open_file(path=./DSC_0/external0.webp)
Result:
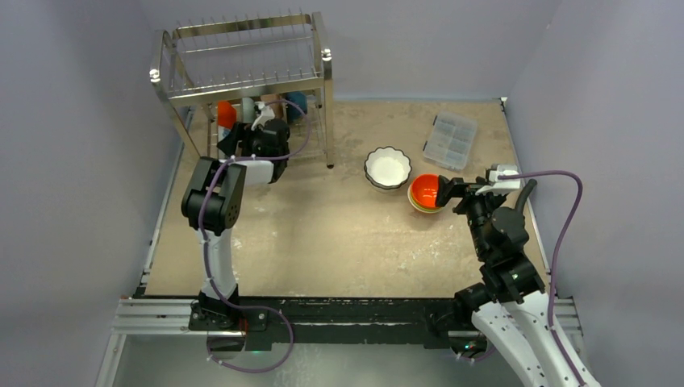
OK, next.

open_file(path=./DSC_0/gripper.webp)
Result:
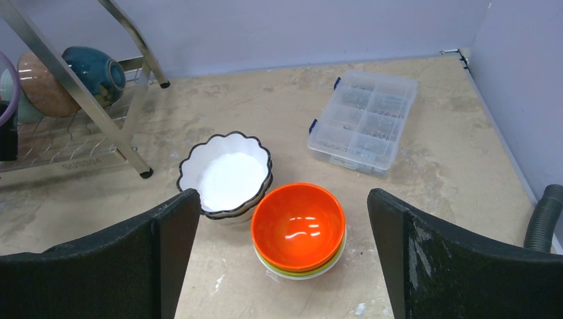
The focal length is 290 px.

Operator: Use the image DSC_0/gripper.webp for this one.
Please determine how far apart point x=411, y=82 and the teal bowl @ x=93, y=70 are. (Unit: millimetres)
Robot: Approximately 582mm
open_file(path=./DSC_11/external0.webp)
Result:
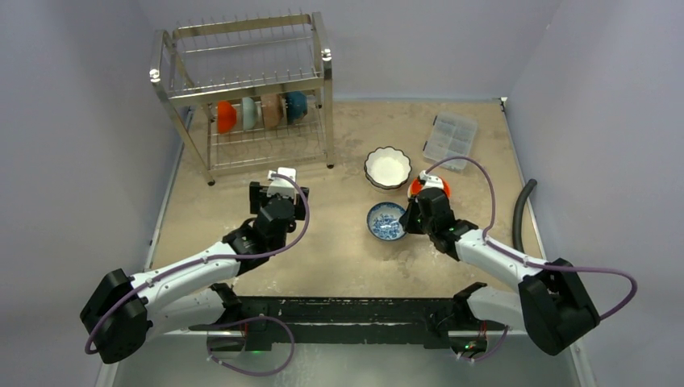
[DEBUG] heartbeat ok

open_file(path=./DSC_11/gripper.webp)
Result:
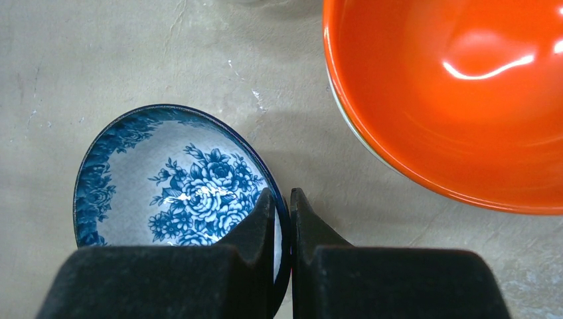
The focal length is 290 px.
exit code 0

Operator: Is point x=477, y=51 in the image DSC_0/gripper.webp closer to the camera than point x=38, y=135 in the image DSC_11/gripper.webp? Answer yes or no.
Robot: No
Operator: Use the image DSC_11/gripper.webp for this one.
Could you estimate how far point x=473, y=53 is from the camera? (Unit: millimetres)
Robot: Approximately 109mm
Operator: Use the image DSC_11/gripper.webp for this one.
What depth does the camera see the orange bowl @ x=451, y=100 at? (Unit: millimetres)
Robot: Approximately 111mm
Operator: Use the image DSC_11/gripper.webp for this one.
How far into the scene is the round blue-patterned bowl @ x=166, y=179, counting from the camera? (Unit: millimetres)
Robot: Approximately 168mm
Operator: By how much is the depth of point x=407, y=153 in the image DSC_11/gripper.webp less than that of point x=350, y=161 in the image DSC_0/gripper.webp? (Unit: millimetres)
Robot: 361mm
